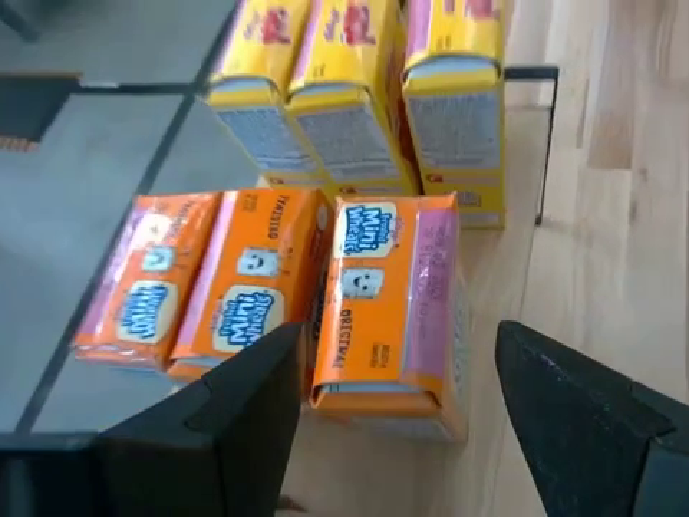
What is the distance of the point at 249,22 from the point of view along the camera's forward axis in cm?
22.1

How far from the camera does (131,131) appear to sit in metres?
2.185

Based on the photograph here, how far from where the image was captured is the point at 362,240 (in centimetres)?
15.2

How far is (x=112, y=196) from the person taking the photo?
201.7 cm

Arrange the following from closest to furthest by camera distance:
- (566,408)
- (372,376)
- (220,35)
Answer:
(566,408), (372,376), (220,35)

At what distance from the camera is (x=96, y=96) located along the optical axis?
7.919ft

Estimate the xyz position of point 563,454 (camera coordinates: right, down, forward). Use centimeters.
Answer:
(3.7, 3.3, 7.6)

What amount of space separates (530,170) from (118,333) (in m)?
0.241

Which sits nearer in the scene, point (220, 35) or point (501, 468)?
point (501, 468)

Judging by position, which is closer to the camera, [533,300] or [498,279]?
[498,279]

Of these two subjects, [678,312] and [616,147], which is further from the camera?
[616,147]

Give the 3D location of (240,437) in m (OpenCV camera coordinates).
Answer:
(-0.015, 0.025, 0.066)

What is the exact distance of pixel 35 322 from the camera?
1825 mm

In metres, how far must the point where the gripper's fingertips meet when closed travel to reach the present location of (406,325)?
0.026

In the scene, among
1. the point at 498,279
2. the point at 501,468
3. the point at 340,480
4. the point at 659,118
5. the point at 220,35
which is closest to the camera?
the point at 340,480

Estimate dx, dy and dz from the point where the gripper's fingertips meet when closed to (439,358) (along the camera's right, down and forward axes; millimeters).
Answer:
(13, 9, 24)

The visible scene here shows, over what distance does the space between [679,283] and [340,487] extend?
314mm

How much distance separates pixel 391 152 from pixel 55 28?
3507mm

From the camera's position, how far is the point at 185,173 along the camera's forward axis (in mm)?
1925

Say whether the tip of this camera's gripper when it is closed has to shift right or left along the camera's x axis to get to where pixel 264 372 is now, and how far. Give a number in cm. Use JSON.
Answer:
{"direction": "left", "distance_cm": 2.8}

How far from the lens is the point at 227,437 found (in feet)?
0.203

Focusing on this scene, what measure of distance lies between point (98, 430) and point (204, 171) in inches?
39.44

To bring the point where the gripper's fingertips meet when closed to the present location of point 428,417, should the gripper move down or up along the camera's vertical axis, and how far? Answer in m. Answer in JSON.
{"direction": "down", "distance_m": 0.028}

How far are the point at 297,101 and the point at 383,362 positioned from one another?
0.121 meters

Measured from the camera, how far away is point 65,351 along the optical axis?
1.711 m

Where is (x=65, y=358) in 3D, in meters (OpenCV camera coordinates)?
(-1.000, 0.359, 1.696)
